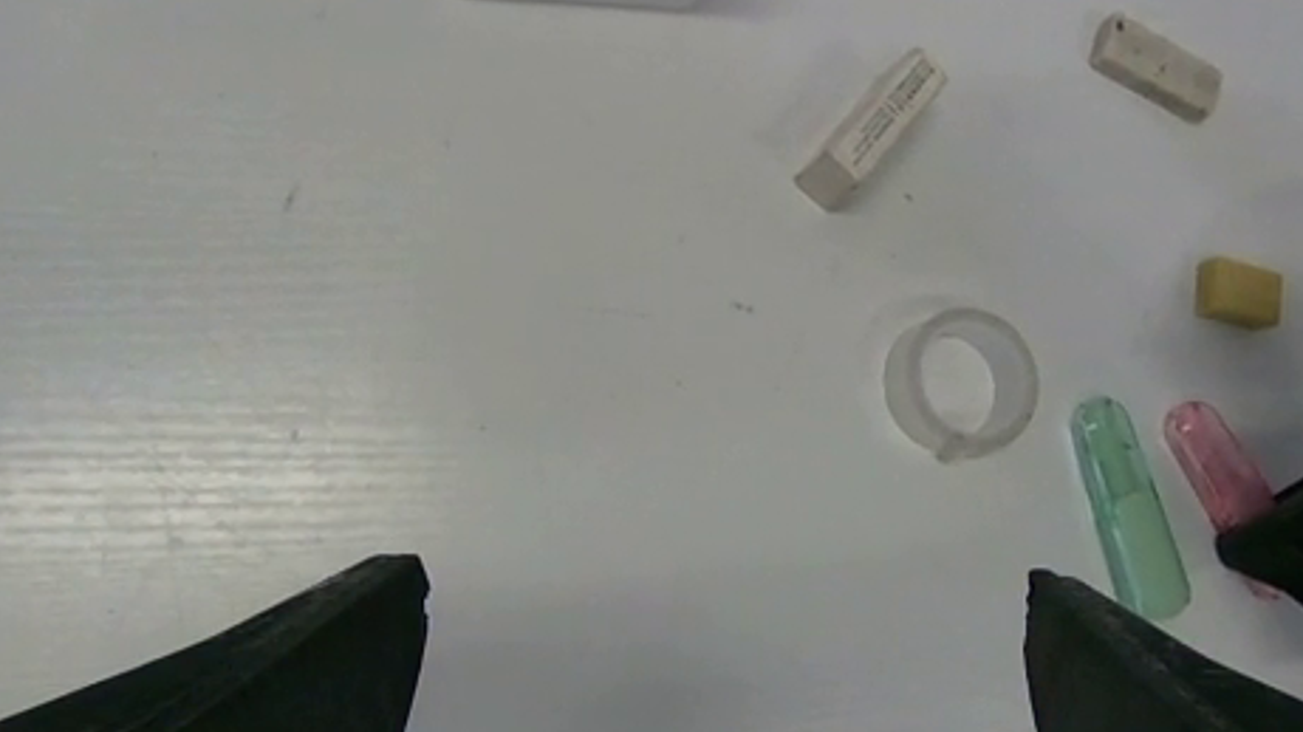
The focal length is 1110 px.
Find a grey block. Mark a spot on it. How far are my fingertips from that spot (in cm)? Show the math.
Where the fingertips would meet: pixel (717, 589), depth: about 14.9 cm
Grey block: pixel (874, 128), depth: about 36.2 cm
Forward = object depth - fingertip depth = 36.2 - 14.9 = 21.3 cm
Right of the fingertips: about 4.3 cm
Down from the fingertips: about -12.7 cm
Straight-line distance = sqrt(forward^2 + right^2 + down^2) = sqrt(21.3^2 + 4.3^2 + (-12.7)^2) = 25.2 cm
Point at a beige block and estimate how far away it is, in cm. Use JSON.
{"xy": [1239, 289], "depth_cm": 43.1}
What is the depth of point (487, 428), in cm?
34.0
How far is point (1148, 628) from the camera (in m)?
0.116
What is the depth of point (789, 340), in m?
0.377
